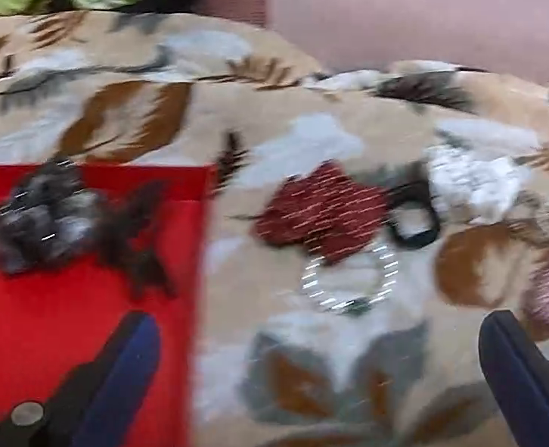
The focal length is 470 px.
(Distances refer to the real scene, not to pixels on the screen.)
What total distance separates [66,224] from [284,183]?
0.554ft

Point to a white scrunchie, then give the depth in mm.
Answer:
(473, 179), 347 mm

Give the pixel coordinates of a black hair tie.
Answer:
(413, 224)

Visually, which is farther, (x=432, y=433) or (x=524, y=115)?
(x=524, y=115)

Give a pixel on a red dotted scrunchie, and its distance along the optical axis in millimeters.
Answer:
(322, 209), 331 millimeters

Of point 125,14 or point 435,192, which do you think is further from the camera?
point 125,14

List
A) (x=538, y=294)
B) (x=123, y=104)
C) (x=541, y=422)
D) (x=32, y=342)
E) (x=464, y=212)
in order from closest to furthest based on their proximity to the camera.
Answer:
1. (x=541, y=422)
2. (x=32, y=342)
3. (x=538, y=294)
4. (x=464, y=212)
5. (x=123, y=104)

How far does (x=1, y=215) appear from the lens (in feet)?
0.98

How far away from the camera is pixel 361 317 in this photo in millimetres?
297

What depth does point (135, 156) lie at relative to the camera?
430 millimetres

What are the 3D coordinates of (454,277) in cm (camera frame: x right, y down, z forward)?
(12.9, 4.0, 31.7)

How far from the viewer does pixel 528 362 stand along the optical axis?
8.3 centimetres

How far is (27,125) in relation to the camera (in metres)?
0.46

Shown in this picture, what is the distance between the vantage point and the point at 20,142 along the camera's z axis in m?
0.44

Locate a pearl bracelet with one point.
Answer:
(348, 285)

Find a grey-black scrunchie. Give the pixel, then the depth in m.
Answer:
(42, 217), 0.303 m

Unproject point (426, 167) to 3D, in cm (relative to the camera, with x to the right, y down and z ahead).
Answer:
(12.2, -4.5, 35.8)

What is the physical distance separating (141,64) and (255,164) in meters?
0.23

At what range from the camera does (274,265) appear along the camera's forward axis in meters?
0.33

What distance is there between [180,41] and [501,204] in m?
0.41

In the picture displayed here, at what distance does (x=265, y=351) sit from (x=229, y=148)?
0.23 meters

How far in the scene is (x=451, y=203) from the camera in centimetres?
35.4
